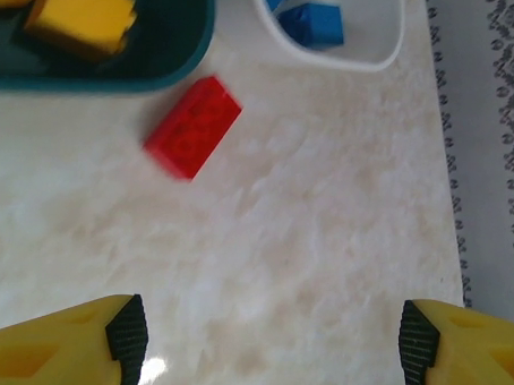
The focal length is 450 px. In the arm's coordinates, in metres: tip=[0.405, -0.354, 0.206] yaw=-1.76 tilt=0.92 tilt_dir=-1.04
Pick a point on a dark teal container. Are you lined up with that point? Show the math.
Dark teal container: at (176, 51)
Where the gripper would land if lowered straight down: (18, 245)
Offset right in the image ≈ 0.059 m
Offset up in the image ≈ 0.105 m
Image right, in the arm's axes = (cos(yaw), sin(yaw)) = (cos(-1.76), sin(-1.76)) = (-0.188, -0.982)
Image up, in the arm's axes = (-sin(yaw), cos(yaw)) = (0.982, -0.188)
Move = offset right * image right + offset up * image up = 0.059 * (-0.188, -0.982) + 0.105 * (0.982, -0.188) = (0.092, -0.078) m
Target = tip + move = (0.405, -0.354) + (0.092, -0.078) = (0.497, -0.432) m
Distance to move = sqrt(0.092^2 + (-0.078)^2) = 0.121 m
Lined up (within 0.02 m)? 0.121 >= 0.02, so no
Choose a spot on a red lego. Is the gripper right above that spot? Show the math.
Red lego: at (193, 126)
Where the gripper would land if lowered straight down: (18, 245)
Offset right in the image ≈ 0.088 m
Offset up in the image ≈ 0.070 m
Image right, in the arm's axes = (cos(yaw), sin(yaw)) = (cos(-1.76), sin(-1.76)) = (-0.188, -0.982)
Image up, in the arm's axes = (-sin(yaw), cos(yaw)) = (0.982, -0.188)
Move = offset right * image right + offset up * image up = 0.088 * (-0.188, -0.982) + 0.070 * (0.982, -0.188) = (0.052, -0.100) m
Target = tip + move = (0.405, -0.354) + (0.052, -0.100) = (0.457, -0.454) m
Distance to move = sqrt(0.052^2 + (-0.100)^2) = 0.113 m
Lined up (within 0.02 m)? 0.113 >= 0.02, so no
